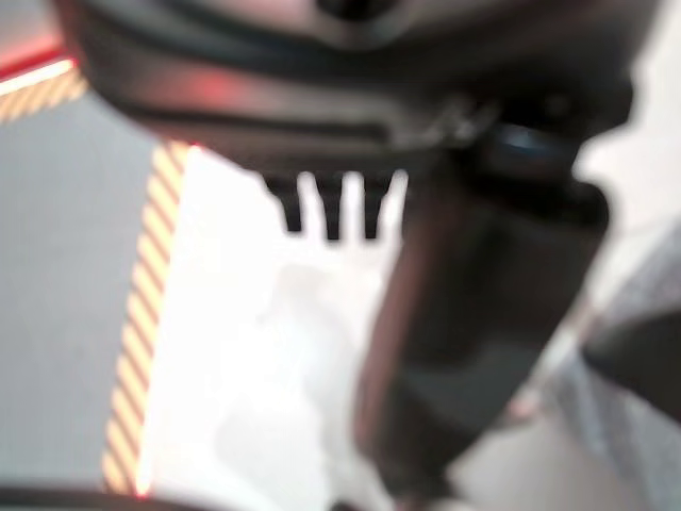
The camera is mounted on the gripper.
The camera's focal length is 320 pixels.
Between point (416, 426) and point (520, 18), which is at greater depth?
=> Point (416, 426)
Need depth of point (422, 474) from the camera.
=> Approximately 148 mm
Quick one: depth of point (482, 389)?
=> Approximately 110 mm
